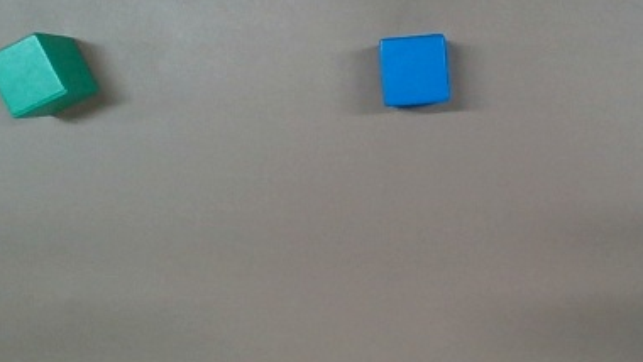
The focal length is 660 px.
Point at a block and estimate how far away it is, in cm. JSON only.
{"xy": [41, 76], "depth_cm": 48.2}
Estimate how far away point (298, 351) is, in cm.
57.2
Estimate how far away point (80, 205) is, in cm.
55.1
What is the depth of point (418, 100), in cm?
48.5
